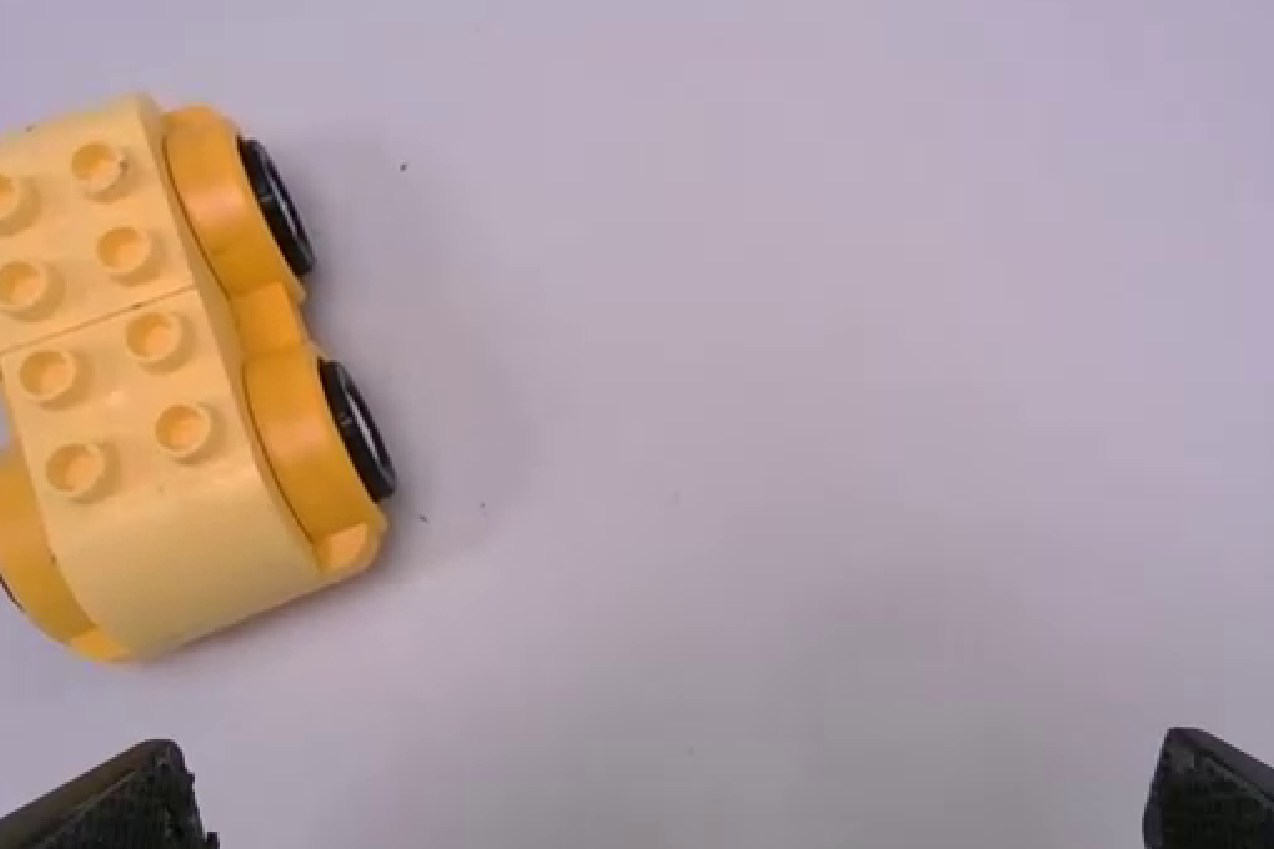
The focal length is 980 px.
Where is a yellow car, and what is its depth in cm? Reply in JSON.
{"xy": [153, 388], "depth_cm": 14.8}
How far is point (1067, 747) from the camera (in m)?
0.180
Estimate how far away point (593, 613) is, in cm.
18.1
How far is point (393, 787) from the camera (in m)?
0.170
